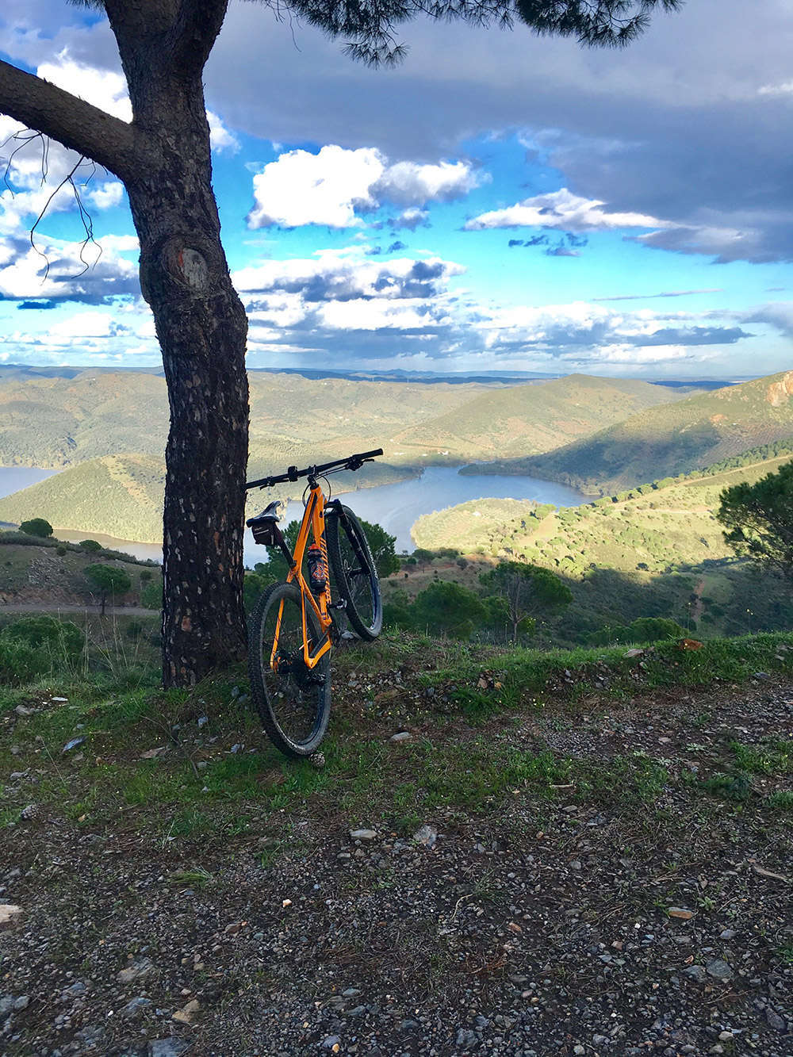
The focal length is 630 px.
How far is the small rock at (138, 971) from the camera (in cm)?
250.8
